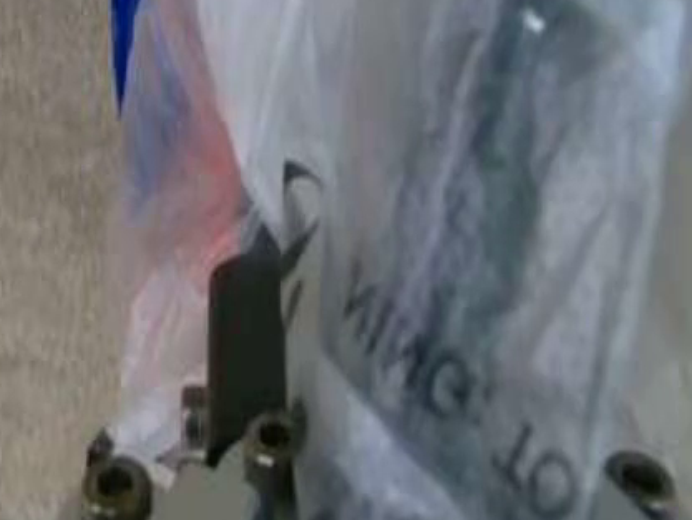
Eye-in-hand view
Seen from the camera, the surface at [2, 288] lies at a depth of 37.1 cm.
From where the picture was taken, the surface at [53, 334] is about 38.3 cm away.
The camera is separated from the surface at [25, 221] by 37.3 cm.
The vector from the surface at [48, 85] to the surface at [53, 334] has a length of 9.1 cm.
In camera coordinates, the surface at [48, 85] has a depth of 37.1 cm.
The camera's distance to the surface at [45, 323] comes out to 38.1 cm.
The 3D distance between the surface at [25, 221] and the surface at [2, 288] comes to 2.6 cm.
